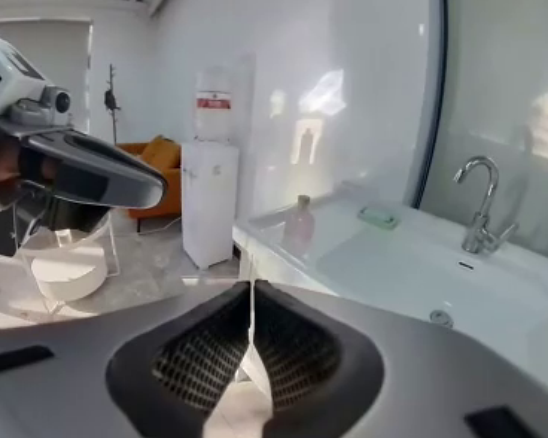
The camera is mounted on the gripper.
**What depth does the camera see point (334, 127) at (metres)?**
0.85

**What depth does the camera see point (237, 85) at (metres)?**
1.22

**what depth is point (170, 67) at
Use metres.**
2.19

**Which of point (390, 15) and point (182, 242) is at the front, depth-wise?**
point (390, 15)

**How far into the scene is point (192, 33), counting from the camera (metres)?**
1.61

